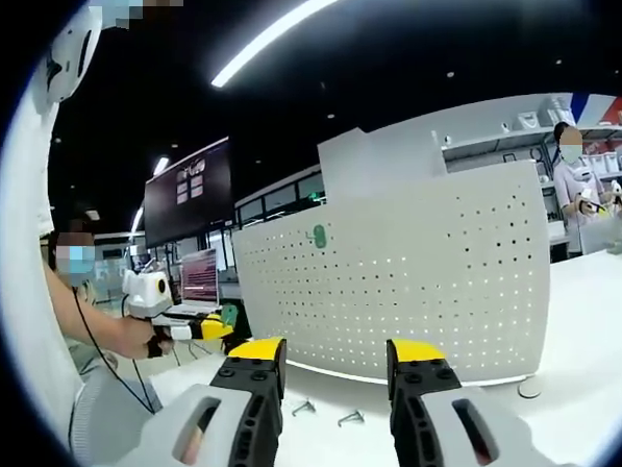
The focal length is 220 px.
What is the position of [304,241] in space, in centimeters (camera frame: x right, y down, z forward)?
(-1.3, 1.6, 45.0)

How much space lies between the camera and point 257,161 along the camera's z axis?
3.665 meters

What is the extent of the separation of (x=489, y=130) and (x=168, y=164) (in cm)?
447.9

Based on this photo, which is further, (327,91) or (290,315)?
(327,91)

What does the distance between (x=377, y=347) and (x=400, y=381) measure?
34.6 cm

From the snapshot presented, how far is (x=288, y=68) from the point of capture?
5.860ft

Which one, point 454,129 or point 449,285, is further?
point 454,129

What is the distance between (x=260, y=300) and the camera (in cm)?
56.1

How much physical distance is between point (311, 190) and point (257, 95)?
225.2 centimetres

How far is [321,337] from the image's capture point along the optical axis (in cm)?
44.1

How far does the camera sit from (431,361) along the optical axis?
0.074m

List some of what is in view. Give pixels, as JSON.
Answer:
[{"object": "desk", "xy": [570, 324]}]

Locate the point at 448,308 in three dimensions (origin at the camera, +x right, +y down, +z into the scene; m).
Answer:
(0.212, 0.117, 0.282)

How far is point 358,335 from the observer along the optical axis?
1.262 ft

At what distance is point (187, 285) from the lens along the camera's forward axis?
37.15 inches

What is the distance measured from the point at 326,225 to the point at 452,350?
32.5 centimetres

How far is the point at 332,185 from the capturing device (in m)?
3.132

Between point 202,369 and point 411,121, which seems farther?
point 411,121
